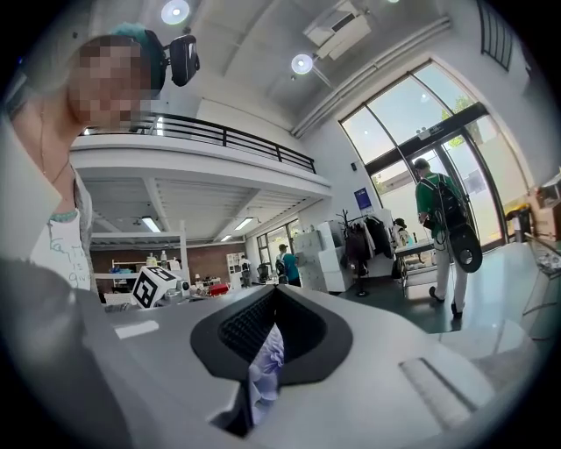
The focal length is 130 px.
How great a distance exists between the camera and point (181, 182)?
2.02 metres

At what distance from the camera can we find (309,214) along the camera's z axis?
3997mm

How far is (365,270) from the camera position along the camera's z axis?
6.917ft

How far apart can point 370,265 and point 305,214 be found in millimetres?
2335

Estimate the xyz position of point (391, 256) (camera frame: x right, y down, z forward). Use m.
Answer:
(2.173, 0.692, 2.031)

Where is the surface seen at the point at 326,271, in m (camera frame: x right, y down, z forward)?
(1.154, 1.205, 2.909)

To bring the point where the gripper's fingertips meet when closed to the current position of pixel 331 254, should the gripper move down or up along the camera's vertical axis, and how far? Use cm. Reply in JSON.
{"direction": "down", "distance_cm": 72.4}

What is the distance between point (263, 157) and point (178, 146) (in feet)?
4.43

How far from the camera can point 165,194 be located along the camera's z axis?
7.012 ft

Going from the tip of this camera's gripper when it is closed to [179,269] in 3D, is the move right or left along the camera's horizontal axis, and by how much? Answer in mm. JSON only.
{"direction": "left", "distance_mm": 1139}

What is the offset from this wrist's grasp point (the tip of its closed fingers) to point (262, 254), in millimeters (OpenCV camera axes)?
(-682, 1528, 5845)

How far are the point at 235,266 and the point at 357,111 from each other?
24.537 ft

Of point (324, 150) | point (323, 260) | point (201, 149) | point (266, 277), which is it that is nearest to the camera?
point (201, 149)

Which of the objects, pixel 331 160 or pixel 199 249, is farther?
pixel 199 249

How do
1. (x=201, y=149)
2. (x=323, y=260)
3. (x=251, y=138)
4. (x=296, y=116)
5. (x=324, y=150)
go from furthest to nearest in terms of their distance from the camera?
(x=296, y=116)
(x=324, y=150)
(x=323, y=260)
(x=251, y=138)
(x=201, y=149)

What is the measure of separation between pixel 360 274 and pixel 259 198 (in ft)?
9.19

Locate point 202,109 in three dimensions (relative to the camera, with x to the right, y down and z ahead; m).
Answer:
(-1.769, -2.609, 2.314)

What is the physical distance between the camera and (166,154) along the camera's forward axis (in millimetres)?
1317

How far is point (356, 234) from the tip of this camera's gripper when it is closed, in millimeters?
2605

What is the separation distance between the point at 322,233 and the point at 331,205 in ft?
2.67

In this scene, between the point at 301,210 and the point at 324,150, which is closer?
the point at 324,150

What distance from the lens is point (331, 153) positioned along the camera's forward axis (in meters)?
3.32

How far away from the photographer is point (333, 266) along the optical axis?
2.77m

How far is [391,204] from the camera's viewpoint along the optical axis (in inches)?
96.72

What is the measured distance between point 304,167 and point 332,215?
152.1cm

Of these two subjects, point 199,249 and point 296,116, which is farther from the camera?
point 199,249

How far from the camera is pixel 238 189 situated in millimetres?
2753
